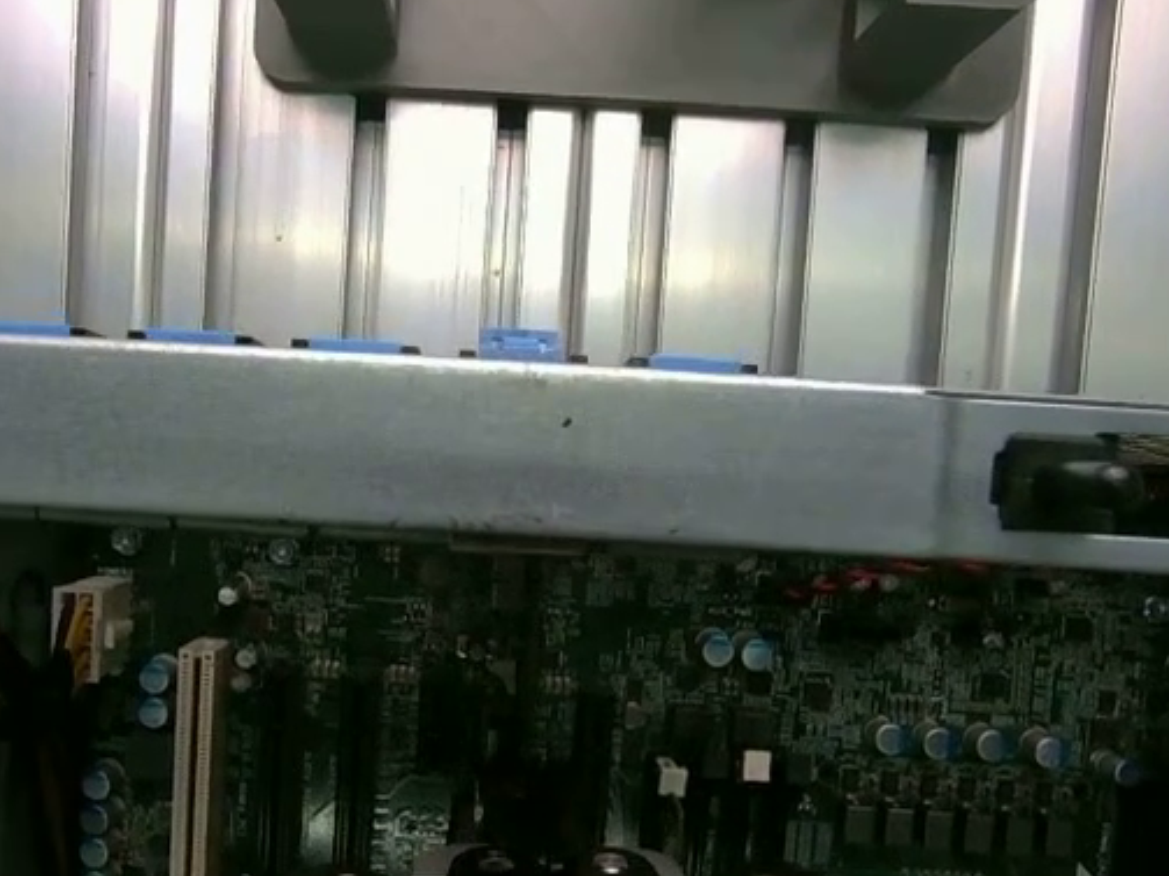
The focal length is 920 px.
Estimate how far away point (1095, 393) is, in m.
0.254
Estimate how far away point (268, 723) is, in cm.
24.3
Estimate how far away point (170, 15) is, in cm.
25.6
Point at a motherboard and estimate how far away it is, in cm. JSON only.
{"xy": [909, 728], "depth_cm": 23.8}
